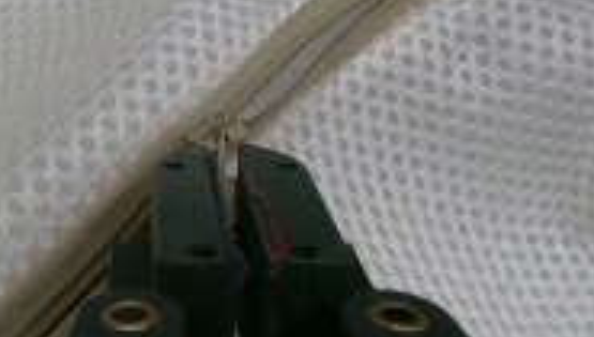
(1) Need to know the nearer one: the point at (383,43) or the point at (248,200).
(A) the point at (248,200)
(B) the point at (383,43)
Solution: A
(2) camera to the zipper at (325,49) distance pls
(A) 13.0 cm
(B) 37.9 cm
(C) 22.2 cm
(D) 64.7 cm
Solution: A
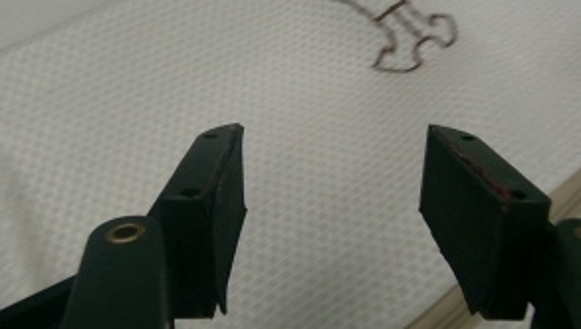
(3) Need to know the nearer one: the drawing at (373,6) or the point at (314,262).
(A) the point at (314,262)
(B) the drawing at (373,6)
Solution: A
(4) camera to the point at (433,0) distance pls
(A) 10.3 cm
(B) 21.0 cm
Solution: B
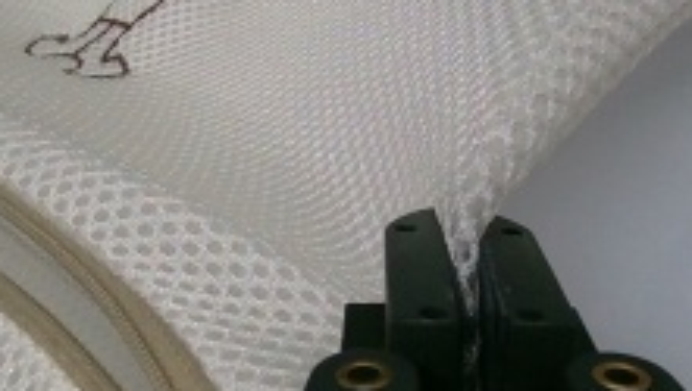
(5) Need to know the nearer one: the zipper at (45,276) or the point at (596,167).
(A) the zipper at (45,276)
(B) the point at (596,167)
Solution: A
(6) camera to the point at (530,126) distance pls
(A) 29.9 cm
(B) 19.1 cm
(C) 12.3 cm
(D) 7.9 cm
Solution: C
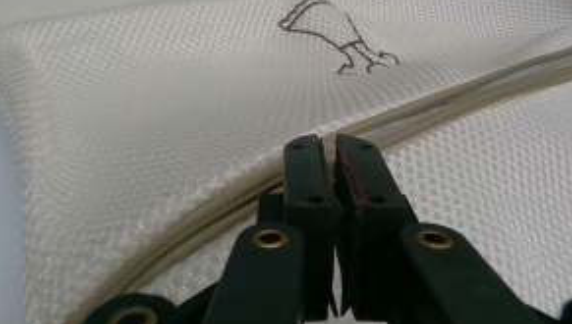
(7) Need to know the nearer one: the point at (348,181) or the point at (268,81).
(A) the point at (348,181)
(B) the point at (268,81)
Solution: A
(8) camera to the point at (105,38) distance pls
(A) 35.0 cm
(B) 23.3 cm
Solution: B
